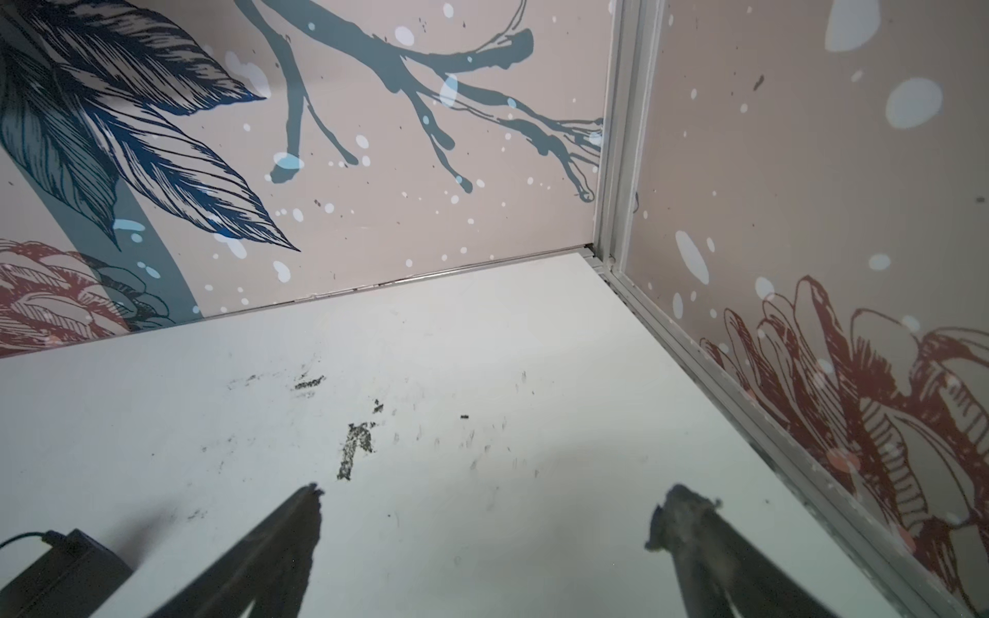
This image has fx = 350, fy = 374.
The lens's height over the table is 0.233 m.
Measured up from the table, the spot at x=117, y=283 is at 0.041 m.
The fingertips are 0.137 m off the table.
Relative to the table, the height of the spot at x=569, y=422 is 0.000 m.
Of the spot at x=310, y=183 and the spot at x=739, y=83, the spot at x=310, y=183 is lower.
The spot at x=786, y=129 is 0.168 m above the table.
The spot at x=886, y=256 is 0.115 m above the table.
